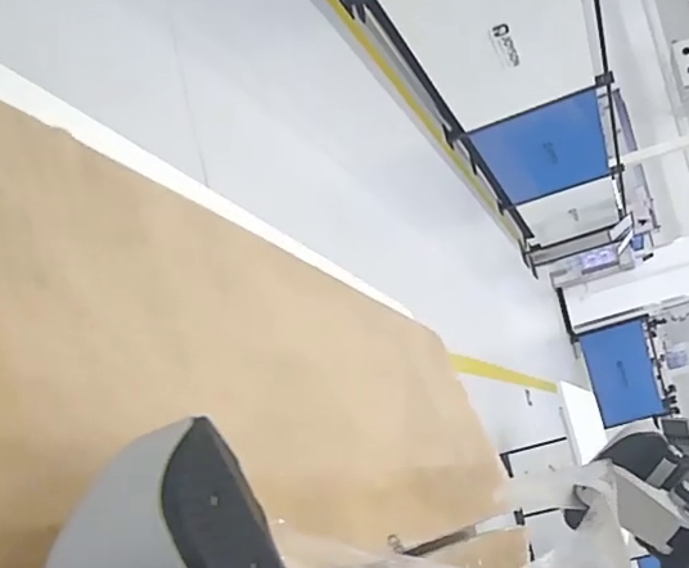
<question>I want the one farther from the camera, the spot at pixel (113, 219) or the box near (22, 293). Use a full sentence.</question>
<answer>Of the spot at pixel (113, 219) and the box near (22, 293), the camera is farther from the spot at pixel (113, 219).</answer>
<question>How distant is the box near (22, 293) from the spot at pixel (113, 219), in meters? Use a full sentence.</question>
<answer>The spot at pixel (113, 219) and the box near (22, 293) are 0.04 m apart.</answer>
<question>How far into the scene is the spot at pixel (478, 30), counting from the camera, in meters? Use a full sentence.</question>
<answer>In camera coordinates, the spot at pixel (478, 30) has a depth of 3.22 m.</answer>
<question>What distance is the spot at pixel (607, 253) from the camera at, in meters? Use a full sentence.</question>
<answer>Looking through the camera, the spot at pixel (607, 253) is about 5.67 m away.</answer>
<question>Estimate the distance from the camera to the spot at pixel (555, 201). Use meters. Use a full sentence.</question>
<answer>Looking through the camera, the spot at pixel (555, 201) is about 4.85 m away.</answer>
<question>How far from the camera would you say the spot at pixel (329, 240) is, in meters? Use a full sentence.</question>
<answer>The camera is separated from the spot at pixel (329, 240) by 2.25 m.</answer>
